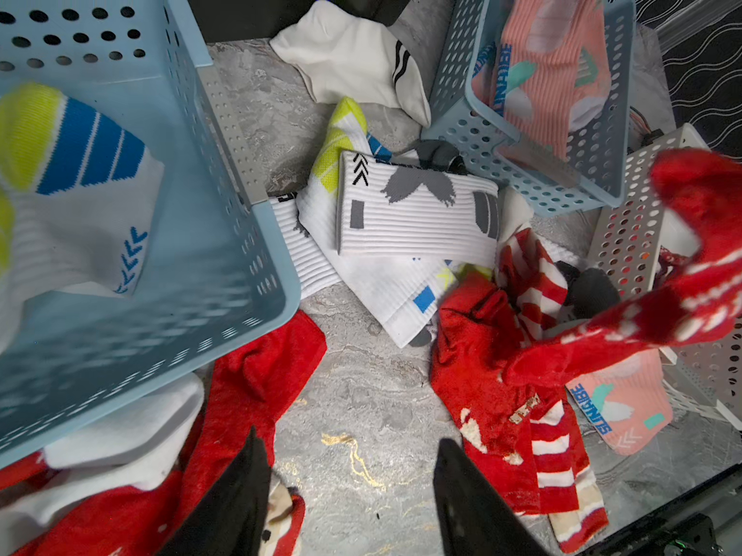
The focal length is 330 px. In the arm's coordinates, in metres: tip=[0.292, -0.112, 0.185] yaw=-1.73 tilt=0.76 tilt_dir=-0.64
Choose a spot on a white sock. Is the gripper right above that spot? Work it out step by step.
White sock: pixel (348, 57)
Where the gripper would land: (266, 388)
Gap right in the image ≈ 0.064 m
Gap up in the image ≈ 0.282 m
Image right, in the arm's axes = (cos(yaw), sin(yaw)) = (cos(-1.73), sin(-1.73)) = (-0.159, -0.987)
Image up, in the arm's axes = (-sin(yaw), cos(yaw)) = (0.987, -0.159)
Move = gap right * image right + gap up * image up = 0.064 * (-0.159, -0.987) + 0.282 * (0.987, -0.159) = (0.268, -0.108) m
New position = tip + move = (0.292, -0.112) + (0.268, -0.108) = (0.560, -0.220) m
Length of the move = sqrt(0.268^2 + (-0.108)^2) = 0.289 m
Lined up (within 0.02 m)? 0.289 >= 0.02, so no
